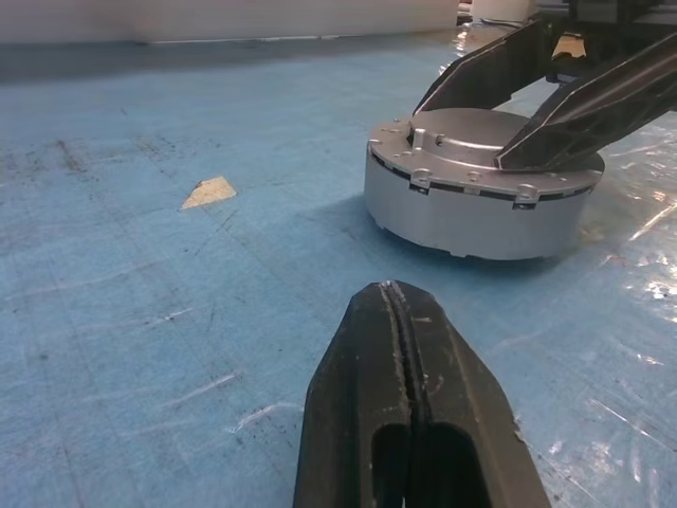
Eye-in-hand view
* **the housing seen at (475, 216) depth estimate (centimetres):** 14
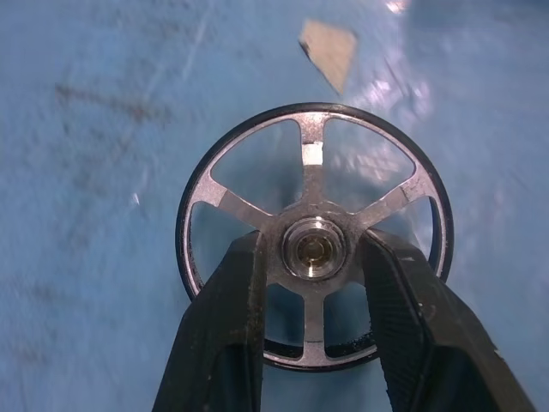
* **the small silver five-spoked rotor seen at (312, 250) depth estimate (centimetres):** 10
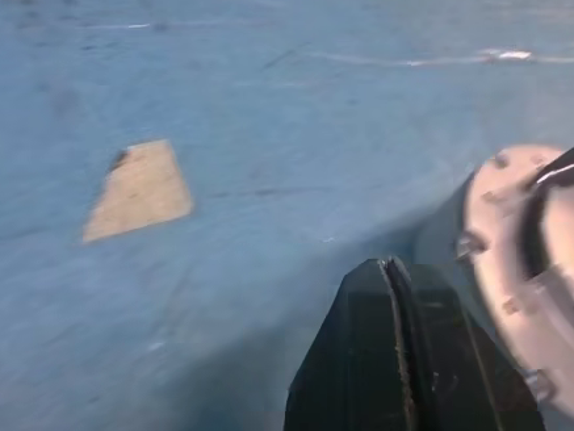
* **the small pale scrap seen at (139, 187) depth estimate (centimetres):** 14
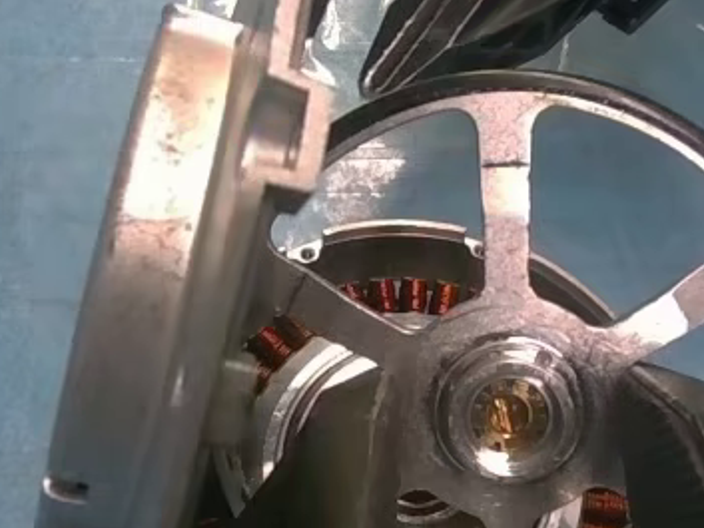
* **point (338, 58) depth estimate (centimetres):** 23
